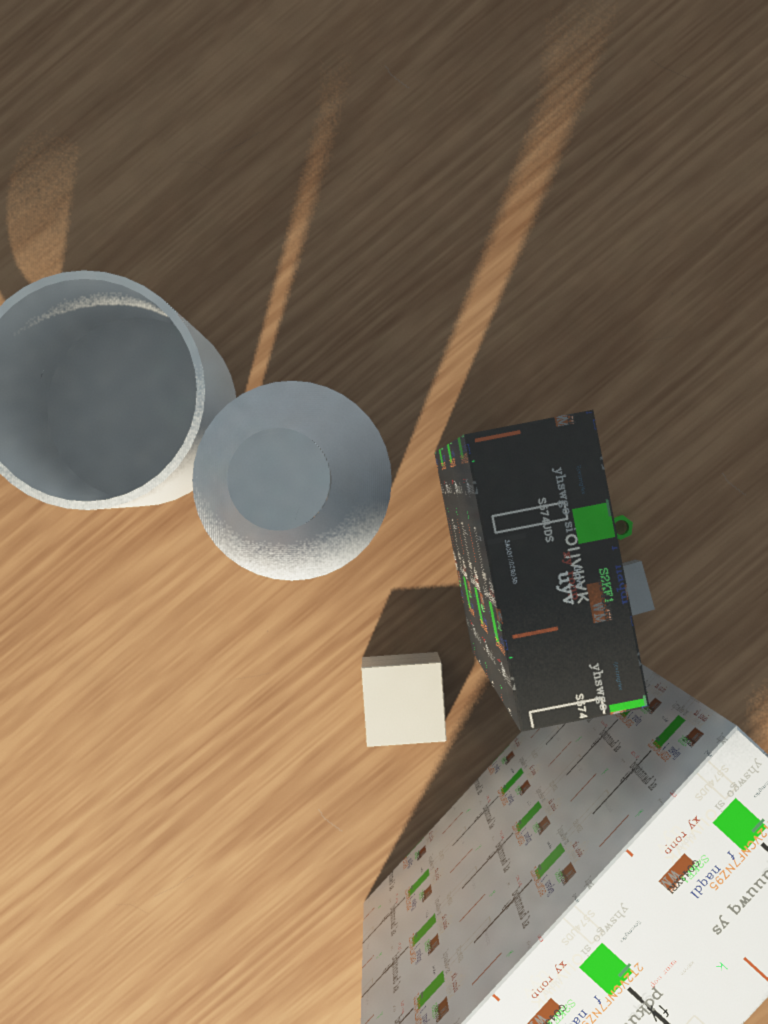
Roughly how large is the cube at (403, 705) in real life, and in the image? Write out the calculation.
Actual size ≈ 3.8 cm
Opposite edges: (400, 655), (406, 743)
Size in pixels = √((406 - 400)² + (743 - 655)²) = 88 px
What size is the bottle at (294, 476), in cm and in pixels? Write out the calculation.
Actual size ≈ 6.6 cm
Opposite edges: (221, 550), (361, 410)
Size in pixels = √((361 - 221)² + (550 - 410)²) = 198 px
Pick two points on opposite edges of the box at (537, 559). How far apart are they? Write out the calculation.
Actual size ≈ 9.1 cm
Opposite edges: (512, 425), (569, 722)
Size in pixels = √((569 - 512)² + (722 - 425)²) = 302 px
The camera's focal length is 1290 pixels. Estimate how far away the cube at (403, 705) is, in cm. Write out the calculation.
Depth = focal length × actual size / size in pixels = 1290 × 3.8 / 88 = 55.7 cm
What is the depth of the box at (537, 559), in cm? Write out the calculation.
Depth = focal length × actual size / size in pixels = 1290 × 9.1 / 302 = 38.9 cm
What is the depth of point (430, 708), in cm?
54.4
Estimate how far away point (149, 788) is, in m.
0.578
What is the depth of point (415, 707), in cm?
54.4
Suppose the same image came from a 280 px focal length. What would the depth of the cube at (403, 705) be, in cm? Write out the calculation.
Depth = focal length × actual size / size in pixels = 280 × 3.8 / 88 = 12.1 cm
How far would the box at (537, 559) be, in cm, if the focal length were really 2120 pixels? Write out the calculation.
Depth = focal length × actual size / size in pixels = 2120 × 9.1 / 302 = 63.9 cm
